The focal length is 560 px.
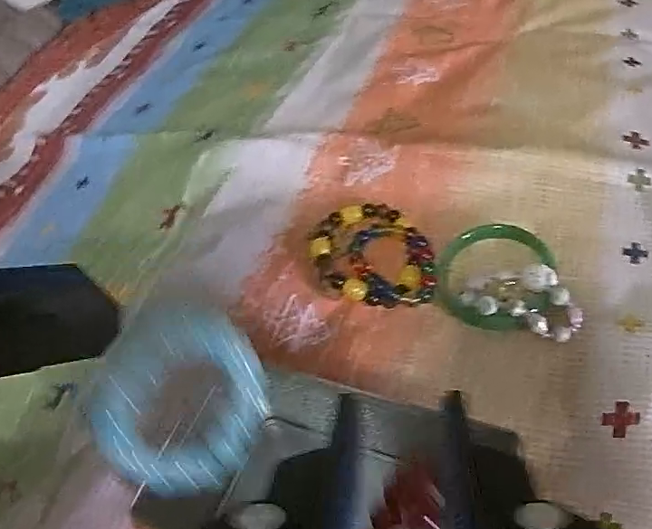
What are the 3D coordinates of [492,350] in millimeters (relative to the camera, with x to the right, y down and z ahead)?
(91, 47, 294)

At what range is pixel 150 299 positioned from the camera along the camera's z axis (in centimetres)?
36.5

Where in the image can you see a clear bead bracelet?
(533, 300)

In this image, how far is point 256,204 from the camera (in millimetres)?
404

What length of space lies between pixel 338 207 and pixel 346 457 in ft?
1.01

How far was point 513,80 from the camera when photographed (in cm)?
43.4

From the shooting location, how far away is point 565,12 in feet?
1.60

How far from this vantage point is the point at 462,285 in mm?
327

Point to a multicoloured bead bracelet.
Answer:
(372,266)

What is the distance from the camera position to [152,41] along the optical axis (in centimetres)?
66.0

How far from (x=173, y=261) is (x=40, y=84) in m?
0.49

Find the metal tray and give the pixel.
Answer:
(302,422)

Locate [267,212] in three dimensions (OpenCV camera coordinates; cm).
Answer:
(-4.2, -3.7, 39.7)

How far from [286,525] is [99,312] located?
3.01 inches

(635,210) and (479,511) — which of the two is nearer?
(479,511)

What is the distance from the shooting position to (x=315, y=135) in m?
0.42

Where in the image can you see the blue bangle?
[176, 404]

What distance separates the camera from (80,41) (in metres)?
0.74

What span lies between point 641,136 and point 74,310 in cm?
39.2

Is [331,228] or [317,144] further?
[317,144]

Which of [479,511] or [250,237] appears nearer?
[479,511]
